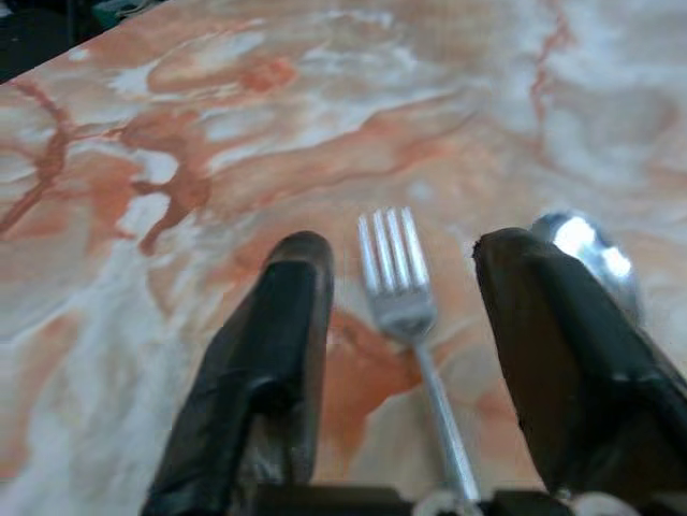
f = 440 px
(1) Which is farther out, pixel (557, 32) or the fork at pixel (412, 321)?
Solution: pixel (557, 32)
(2) What's the depth of pixel (397, 387) in this frame (millimetres)? Leave out the unit.
Solution: 147
(3) What distance separates pixel (575, 220) from the camera (millimetres)? Leave out the unit.
Solution: 158
(4) Does pixel (221, 345) lie farther from the camera than pixel (443, 285)?
Solution: No
(5) How much distance separates the camera from pixel (238, 182) (millimetres)? Leave out the unit.
Solution: 220
(6) Distance of pixel (29, 85) from the lens (millimetres)? Leave out the unit.
Solution: 298
(7) how far pixel (221, 345) from pixel (443, 285)
Measure in millimetres. Leave out the unit.
Solution: 121
